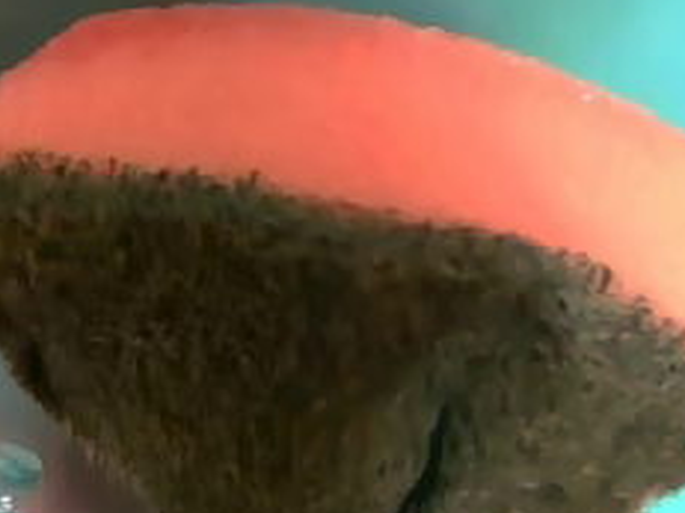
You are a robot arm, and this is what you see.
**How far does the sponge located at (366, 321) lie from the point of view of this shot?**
Looks like 6.5 cm.

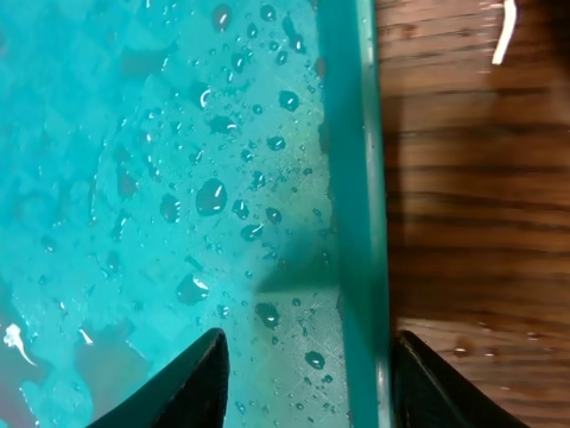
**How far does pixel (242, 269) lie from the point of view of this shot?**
Looks like 11.4 cm.

